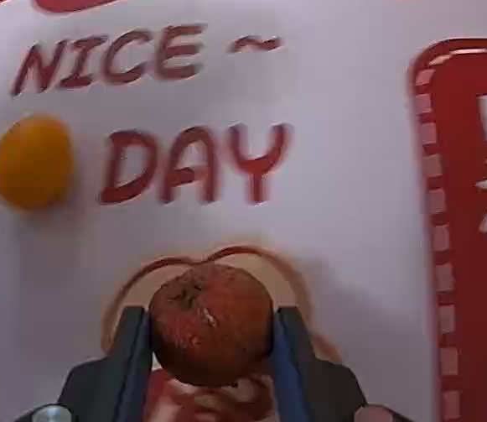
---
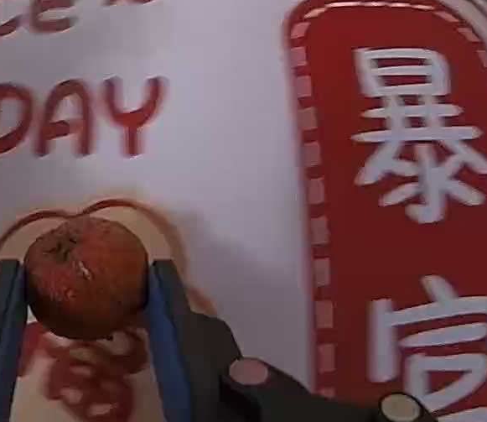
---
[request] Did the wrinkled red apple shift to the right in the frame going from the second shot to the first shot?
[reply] yes
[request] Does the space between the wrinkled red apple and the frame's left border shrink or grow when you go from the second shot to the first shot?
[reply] grow
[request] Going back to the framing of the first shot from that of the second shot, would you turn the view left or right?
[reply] left
